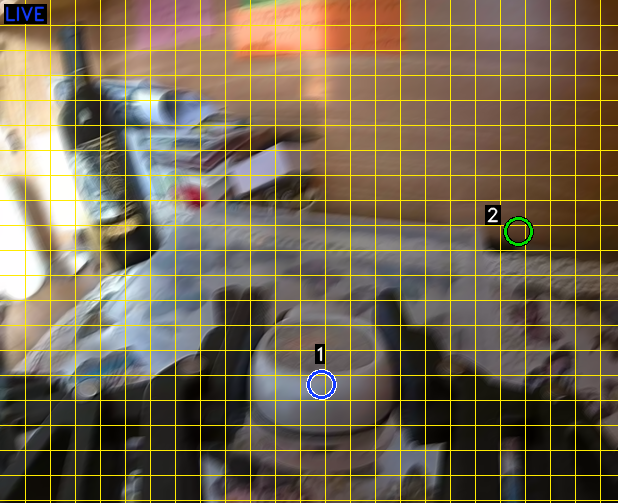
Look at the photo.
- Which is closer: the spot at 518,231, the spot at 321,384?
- The spot at 321,384 sits closer.
